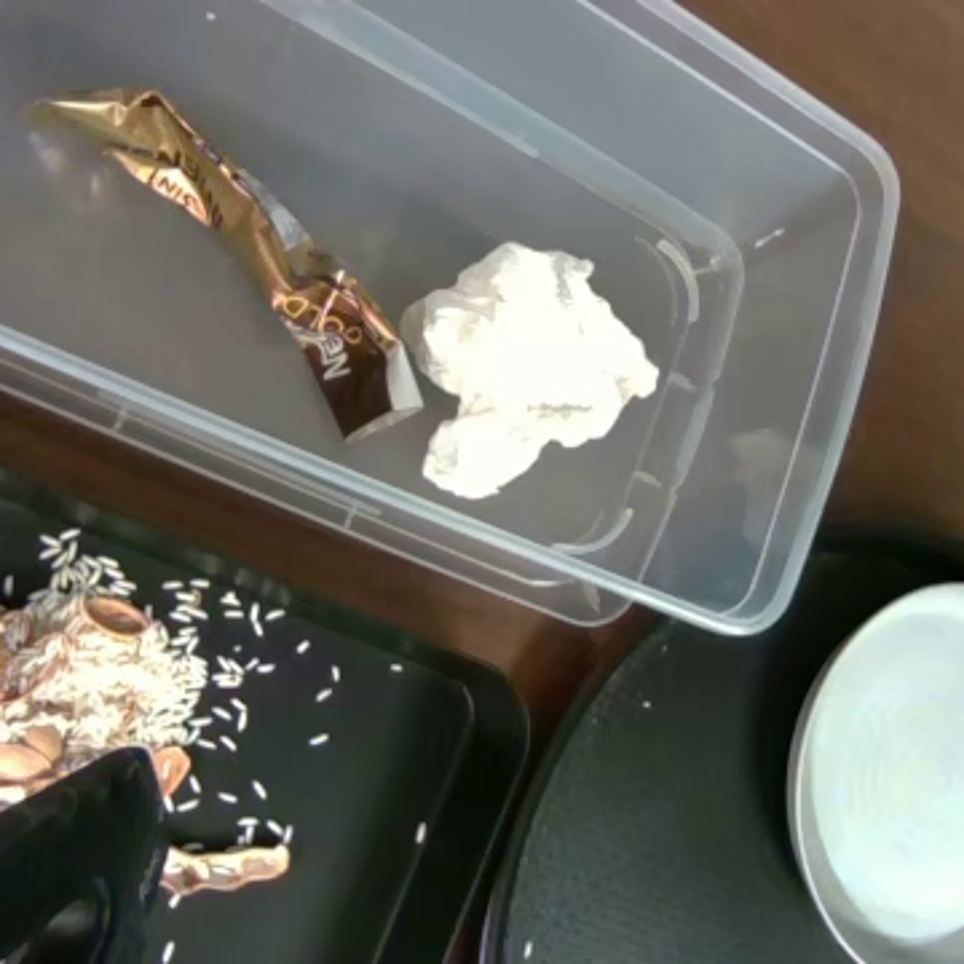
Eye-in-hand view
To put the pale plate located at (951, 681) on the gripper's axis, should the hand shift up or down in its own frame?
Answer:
down
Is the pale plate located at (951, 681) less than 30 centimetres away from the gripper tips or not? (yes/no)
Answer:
No.
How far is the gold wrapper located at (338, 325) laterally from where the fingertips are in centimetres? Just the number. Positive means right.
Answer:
-8.9
